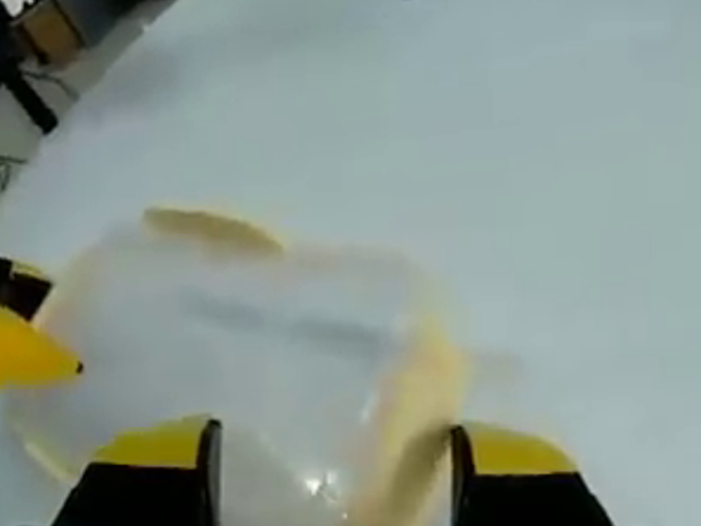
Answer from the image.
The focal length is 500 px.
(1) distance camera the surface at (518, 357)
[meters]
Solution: 0.189 meters
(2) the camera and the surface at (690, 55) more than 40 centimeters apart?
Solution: nope
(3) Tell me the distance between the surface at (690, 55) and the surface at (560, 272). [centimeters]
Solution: 18.3 centimeters
